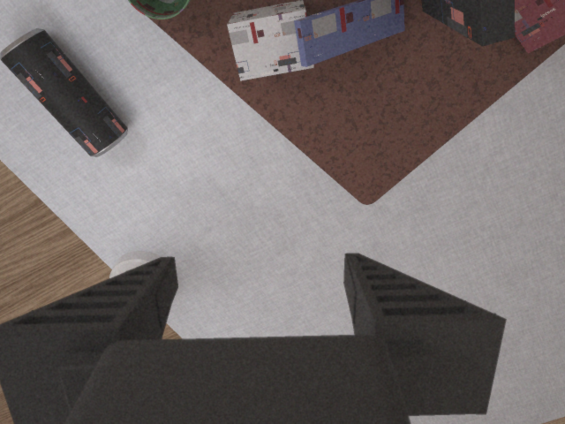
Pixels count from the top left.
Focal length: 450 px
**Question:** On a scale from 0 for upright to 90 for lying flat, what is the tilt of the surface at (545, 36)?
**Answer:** 59 degrees

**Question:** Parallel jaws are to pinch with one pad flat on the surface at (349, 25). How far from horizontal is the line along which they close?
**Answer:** 56 degrees

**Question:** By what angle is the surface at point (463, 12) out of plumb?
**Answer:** 0 degrees

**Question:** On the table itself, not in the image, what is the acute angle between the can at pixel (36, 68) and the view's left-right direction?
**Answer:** 58 degrees

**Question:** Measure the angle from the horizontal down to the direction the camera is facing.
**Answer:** 58 degrees

